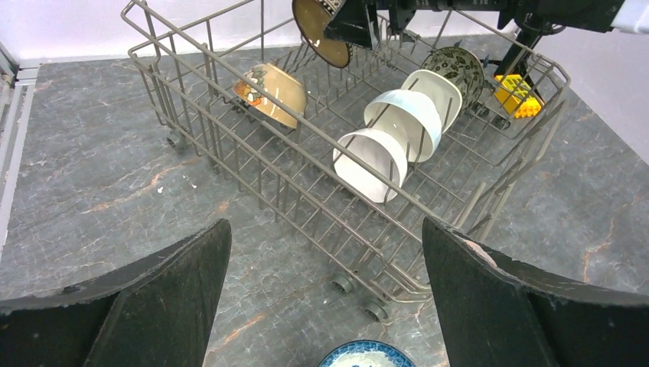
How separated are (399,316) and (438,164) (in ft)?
0.922

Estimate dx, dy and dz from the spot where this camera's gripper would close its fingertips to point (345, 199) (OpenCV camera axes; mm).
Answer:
(27, 6, 373)

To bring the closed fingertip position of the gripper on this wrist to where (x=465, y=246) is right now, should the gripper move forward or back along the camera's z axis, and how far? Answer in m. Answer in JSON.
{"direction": "back", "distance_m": 0.043}

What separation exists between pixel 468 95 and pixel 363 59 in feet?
0.892

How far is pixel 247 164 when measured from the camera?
53.3cm

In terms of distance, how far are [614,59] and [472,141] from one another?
421 mm

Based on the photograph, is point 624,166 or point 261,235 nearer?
point 261,235

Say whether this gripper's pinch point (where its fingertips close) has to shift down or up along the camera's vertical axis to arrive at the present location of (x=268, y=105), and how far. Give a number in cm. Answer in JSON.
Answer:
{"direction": "up", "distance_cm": 12.7}

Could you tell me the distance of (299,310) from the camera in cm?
42.0

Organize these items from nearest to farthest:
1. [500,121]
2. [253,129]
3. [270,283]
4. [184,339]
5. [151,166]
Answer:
1. [184,339]
2. [270,283]
3. [151,166]
4. [253,129]
5. [500,121]

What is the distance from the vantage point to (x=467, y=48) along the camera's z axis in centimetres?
83.2

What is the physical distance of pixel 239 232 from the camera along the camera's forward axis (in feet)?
1.532

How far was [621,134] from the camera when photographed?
2.386ft

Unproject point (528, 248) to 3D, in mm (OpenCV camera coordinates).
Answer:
(314, 101, 519)

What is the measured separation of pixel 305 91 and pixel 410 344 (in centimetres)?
38.3

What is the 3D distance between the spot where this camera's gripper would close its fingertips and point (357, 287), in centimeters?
32.4

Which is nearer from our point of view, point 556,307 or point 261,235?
point 556,307

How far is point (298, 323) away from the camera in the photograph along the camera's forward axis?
1.349 feet

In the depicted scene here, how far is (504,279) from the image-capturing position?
0.263 feet

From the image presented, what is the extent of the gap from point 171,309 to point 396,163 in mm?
362

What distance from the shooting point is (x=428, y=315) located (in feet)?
1.441

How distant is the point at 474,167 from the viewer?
0.600m

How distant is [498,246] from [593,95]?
0.546 m

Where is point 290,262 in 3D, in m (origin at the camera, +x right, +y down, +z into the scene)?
(-0.054, 0.107, 0.453)

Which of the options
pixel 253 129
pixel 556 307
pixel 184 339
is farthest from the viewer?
pixel 253 129

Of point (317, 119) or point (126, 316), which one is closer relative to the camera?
point (126, 316)

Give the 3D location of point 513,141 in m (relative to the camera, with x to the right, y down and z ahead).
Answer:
(0.365, -0.087, 0.655)
